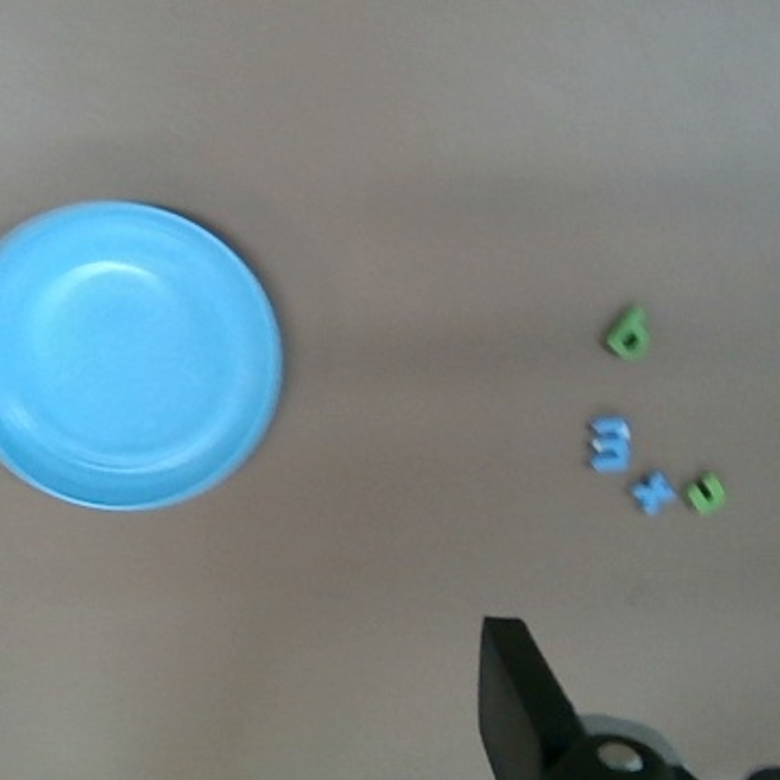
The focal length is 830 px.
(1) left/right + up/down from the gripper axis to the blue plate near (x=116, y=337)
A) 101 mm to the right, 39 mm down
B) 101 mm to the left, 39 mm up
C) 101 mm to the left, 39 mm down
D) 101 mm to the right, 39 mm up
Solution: B
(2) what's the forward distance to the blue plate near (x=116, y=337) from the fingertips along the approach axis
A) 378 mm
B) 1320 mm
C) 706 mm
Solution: A
